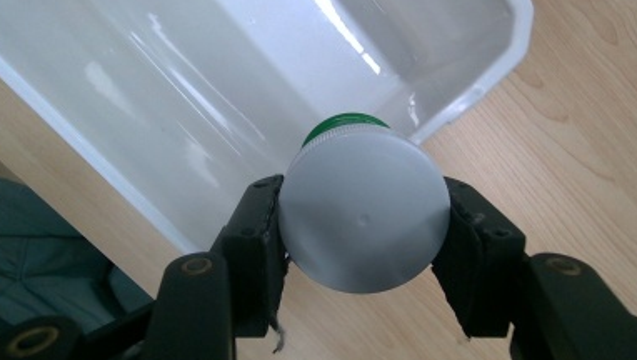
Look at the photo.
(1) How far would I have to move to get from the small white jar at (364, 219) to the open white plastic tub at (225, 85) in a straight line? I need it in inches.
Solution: Close to 8.5 in.
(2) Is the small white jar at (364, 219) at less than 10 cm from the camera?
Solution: Yes.
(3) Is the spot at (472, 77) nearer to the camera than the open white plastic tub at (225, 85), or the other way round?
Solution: The spot at (472, 77) sits closer.
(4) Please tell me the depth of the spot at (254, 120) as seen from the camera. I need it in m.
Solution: The depth is 0.276 m.
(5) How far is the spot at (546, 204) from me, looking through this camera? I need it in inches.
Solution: The spot at (546, 204) sits about 11.2 in away.
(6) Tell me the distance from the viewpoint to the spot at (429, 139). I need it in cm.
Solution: I'd say 27.5 cm.
